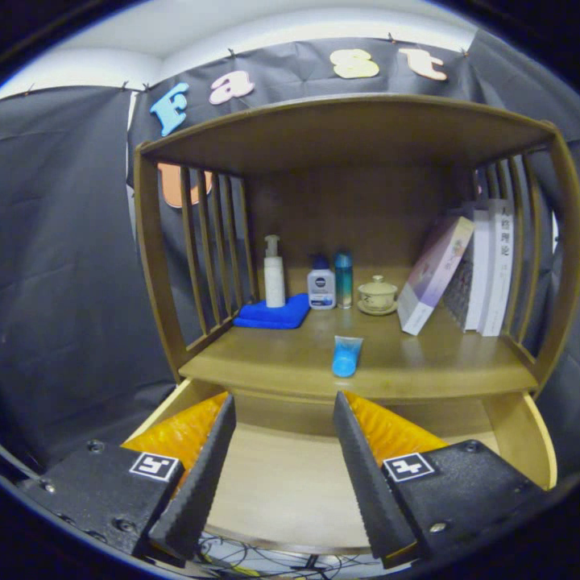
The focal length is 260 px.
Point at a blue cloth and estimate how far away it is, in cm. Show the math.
Pixel: (259, 316)
Endpoints: (233, 323), (309, 308)
Apparent span = √((309 - 233)² + (323 - 308)²) = 77 px
Real span ≈ 16.5 cm
Distance = focal length × real span / apparent span = 260 × 16.5 / 77 = 55.7 cm
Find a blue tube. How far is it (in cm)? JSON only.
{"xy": [341, 373], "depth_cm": 31.7}
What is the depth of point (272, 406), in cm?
42.2
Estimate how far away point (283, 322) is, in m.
0.501
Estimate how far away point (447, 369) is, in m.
0.300
